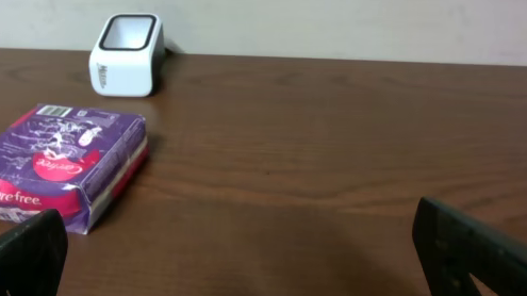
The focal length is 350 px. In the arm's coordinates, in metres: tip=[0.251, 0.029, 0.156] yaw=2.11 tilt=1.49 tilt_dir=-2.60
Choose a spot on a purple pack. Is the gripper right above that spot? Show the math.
Purple pack: pixel (59, 164)
Where the gripper would land: below the image
Gap right in the image ≈ -0.144 m
Gap up in the image ≈ 0.156 m
Image right, in the arm's axes = (cos(yaw), sin(yaw)) = (cos(2.11), sin(2.11)) = (-0.513, 0.858)
Image up, in the arm's axes = (-sin(yaw), cos(yaw)) = (-0.858, -0.513)
Move = gap right · image right + gap up · image up = -0.144 · (-0.513, 0.858) + 0.156 · (-0.858, -0.513) = (-0.060, -0.204) m
Target = tip + move = (0.251, 0.029) + (-0.060, -0.204) = (0.191, -0.175) m
Length of the move = √((-0.060)² + (-0.204)²) = 0.213 m
Lined up (within 0.02 m)? 0.213 ≥ 0.02, so no
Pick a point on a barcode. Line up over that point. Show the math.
Barcode: pixel (56, 111)
Where the gripper would land: below the image
Gap right in the image ≈ -0.181 m
Gap up in the image ≈ 0.237 m
Image right, in the arm's axes = (cos(yaw), sin(yaw)) = (cos(2.11), sin(2.11)) = (-0.513, 0.858)
Image up, in the arm's axes = (-sin(yaw), cos(yaw)) = (-0.858, -0.513)
Move = gap right · image right + gap up · image up = -0.181 · (-0.513, 0.858) + 0.237 · (-0.858, -0.513) = (-0.110, -0.277) m
Target = tip + move = (0.251, 0.029) + (-0.110, -0.277) = (0.141, -0.248) m
Length of the move = √((-0.110)² + (-0.277)²) = 0.298 m
Lined up already (within 0.02 m)? 0.298 ≥ 0.02, so no
